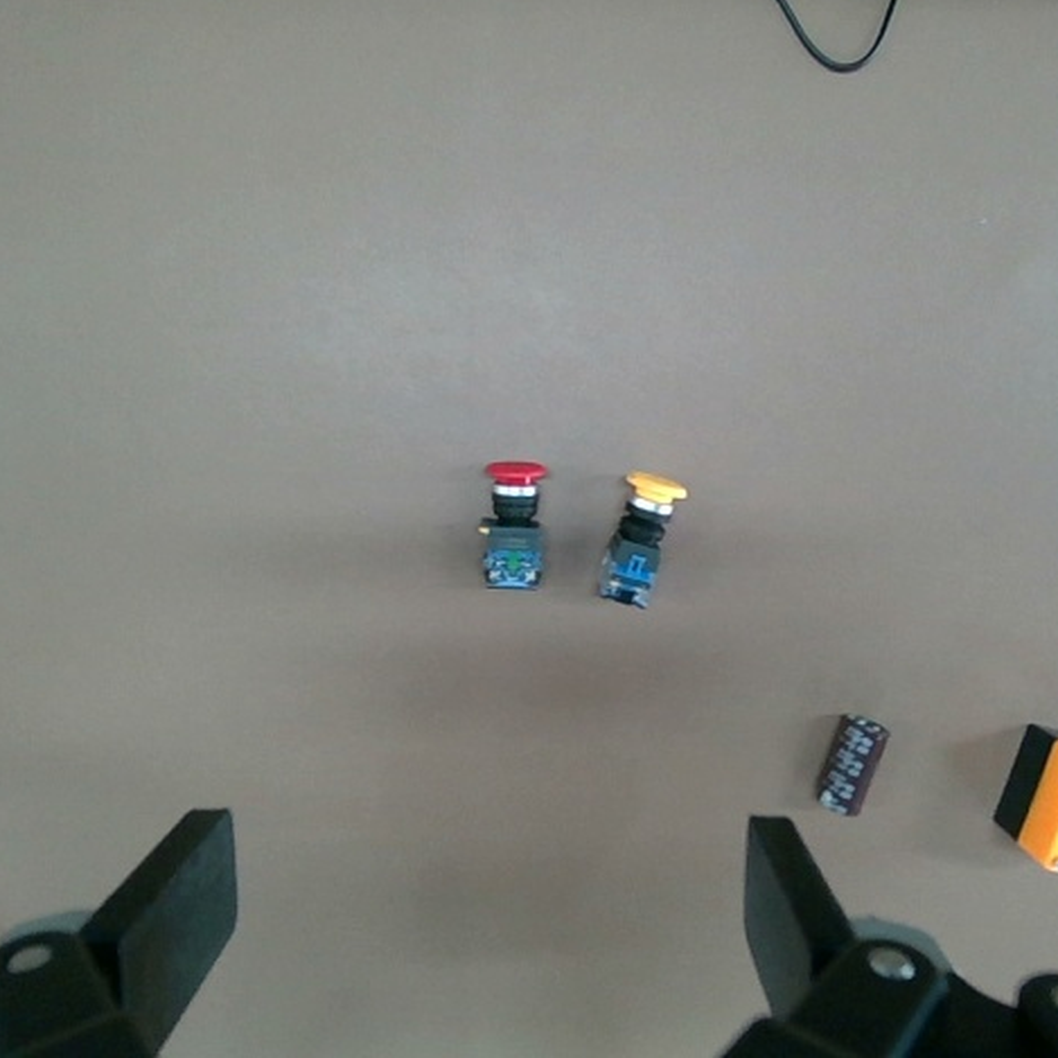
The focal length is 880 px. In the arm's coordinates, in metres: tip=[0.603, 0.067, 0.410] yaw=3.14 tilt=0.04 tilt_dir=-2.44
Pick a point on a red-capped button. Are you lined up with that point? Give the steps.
Red-capped button: pixel (513, 529)
Where the gripper would land: (514, 560)
Offset right in the picture ~ -0.001 m
Offset up in the picture ~ 0.020 m
Picture right, in the arm's axes = (cos(yaw), sin(yaw)) = (cos(3.14), sin(3.14)) = (-1.000, 0.002)
Picture up, in the arm's axes = (-sin(yaw), cos(yaw)) = (-0.002, -1.000)
Move = offset right * picture right + offset up * picture up = -0.001 * (-1.000, 0.002) + 0.020 * (-0.002, -1.000) = (0.001, -0.020) m
Goal = tip + move = (0.603, 0.067) + (0.001, -0.020) = (0.604, 0.047) m
Length of the move = sqrt(0.001**2 + (-0.020)**2) = 0.02002 m
Lined up (within 0.02 m)? 0.02002 >= 0.02, so no
